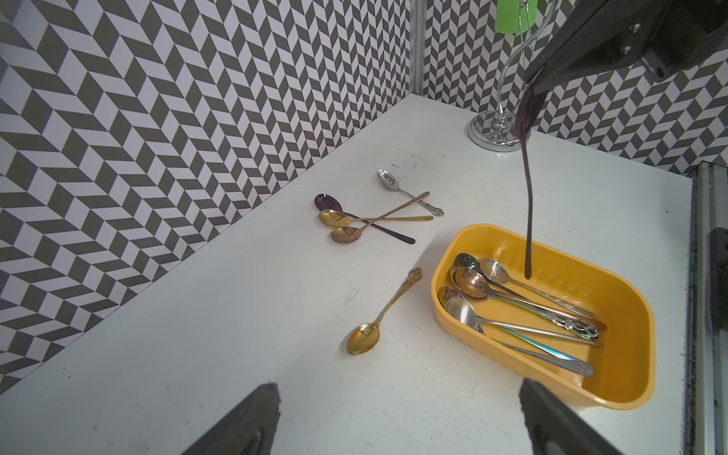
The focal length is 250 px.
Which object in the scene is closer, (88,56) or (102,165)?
(88,56)

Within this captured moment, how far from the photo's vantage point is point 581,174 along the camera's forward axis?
534 mm

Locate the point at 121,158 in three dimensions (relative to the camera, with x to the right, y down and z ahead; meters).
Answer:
(-0.356, -0.105, 0.349)

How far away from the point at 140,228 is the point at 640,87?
970 mm

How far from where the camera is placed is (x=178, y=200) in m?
0.42

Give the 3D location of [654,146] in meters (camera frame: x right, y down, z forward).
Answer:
(0.612, -0.200, 0.569)

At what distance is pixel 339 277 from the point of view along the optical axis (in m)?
0.41

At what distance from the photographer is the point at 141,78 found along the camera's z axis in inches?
13.08

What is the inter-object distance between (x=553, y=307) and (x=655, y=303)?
0.15 metres

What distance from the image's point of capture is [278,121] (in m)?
0.50

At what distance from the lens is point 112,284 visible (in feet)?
1.30

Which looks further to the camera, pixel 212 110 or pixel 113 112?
pixel 212 110

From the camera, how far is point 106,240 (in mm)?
371

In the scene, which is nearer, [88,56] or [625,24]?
[625,24]

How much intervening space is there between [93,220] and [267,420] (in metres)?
0.46

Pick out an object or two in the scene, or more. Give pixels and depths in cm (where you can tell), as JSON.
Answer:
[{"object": "yellow storage box", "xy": [615, 378], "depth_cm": 28.9}, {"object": "dark purple spoon", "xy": [530, 206]}, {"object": "gold spoon", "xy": [378, 319], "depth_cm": 36.5}]

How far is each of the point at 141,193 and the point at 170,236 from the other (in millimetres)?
81

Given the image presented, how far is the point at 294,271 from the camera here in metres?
0.43
